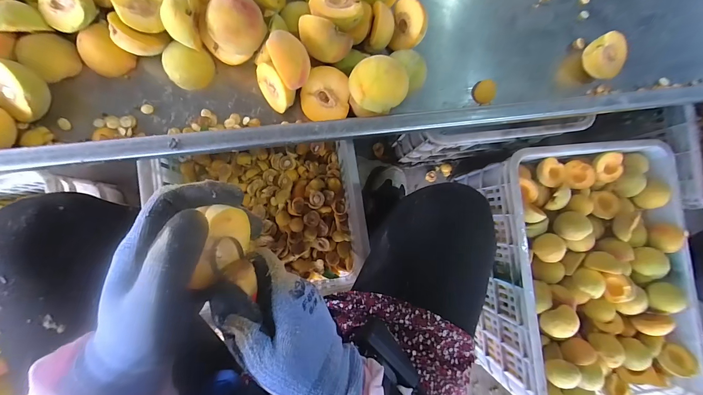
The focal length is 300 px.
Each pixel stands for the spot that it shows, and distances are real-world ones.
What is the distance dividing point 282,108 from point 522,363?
67.4cm

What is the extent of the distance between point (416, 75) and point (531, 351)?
57.1 cm

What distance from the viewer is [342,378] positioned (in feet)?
0.748

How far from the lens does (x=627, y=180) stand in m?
0.611

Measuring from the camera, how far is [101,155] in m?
0.309

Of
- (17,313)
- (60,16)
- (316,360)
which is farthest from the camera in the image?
(60,16)

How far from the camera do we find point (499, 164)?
0.618m

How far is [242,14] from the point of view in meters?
0.309

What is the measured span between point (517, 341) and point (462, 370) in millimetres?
387

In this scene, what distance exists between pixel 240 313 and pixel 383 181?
60.8cm

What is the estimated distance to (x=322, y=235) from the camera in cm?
61.7

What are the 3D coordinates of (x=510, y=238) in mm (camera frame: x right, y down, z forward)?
(327, 84, 608)

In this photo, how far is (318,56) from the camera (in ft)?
1.100

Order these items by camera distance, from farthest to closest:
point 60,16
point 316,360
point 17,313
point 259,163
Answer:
point 259,163
point 60,16
point 17,313
point 316,360

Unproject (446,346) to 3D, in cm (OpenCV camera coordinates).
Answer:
(10.6, 16.5, 32.8)

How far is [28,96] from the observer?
31.4cm

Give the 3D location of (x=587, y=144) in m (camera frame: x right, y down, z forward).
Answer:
(0.452, -0.102, 0.568)

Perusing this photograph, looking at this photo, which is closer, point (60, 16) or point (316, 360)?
point (316, 360)

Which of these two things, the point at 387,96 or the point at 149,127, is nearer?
the point at 387,96

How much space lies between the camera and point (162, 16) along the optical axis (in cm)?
31.1

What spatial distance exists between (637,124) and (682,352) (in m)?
0.536

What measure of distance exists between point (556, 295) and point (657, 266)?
0.205 metres
